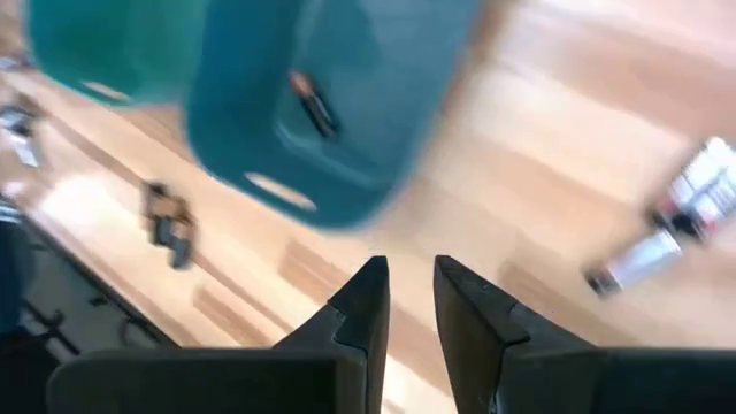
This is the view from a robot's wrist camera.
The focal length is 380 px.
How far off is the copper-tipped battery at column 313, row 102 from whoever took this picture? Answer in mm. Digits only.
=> 269
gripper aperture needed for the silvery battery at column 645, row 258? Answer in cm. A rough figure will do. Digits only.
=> 2
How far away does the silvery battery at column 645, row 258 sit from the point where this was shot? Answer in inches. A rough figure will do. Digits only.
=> 8
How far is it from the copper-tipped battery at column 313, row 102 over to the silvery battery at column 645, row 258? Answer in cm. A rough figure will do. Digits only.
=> 23
